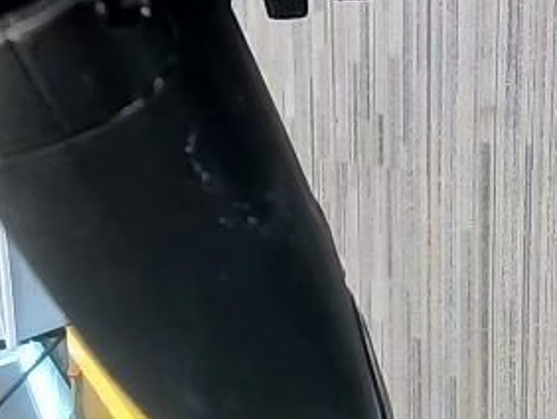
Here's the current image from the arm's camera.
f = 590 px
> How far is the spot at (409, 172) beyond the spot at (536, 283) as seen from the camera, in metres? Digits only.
0.194
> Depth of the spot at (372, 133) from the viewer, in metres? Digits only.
1.095
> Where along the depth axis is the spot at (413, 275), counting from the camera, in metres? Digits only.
1.040
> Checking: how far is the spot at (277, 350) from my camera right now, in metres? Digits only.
0.085
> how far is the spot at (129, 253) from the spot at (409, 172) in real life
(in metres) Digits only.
0.980
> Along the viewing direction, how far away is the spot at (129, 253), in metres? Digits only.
0.073
